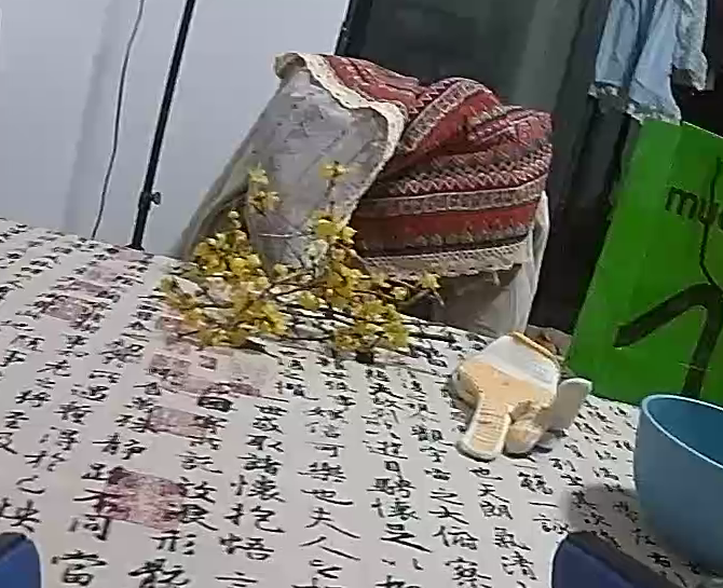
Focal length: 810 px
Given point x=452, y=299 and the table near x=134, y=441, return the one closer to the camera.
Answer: I'd say the table near x=134, y=441.
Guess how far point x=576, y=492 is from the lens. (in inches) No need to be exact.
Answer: Roughly 21in.
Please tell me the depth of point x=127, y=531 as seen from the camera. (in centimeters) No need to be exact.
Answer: Estimated at 34cm.
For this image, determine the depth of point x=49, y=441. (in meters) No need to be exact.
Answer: Point x=49, y=441 sits about 0.39m away.
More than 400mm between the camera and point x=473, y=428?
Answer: yes
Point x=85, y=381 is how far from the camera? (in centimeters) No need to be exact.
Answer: It's roughly 48cm from the lens.
